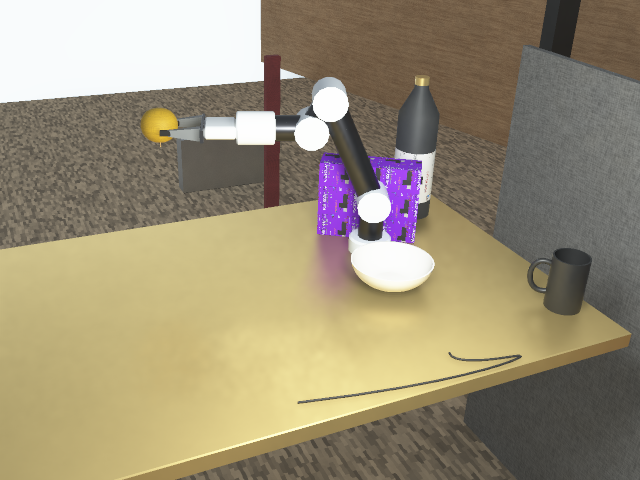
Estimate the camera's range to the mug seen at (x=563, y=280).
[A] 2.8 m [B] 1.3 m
B
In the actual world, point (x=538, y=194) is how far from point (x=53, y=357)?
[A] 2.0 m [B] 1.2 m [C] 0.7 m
B
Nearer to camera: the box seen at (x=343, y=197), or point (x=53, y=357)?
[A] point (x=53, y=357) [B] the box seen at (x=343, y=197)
A
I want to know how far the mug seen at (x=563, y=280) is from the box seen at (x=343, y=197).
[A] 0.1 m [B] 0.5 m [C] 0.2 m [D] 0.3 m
B
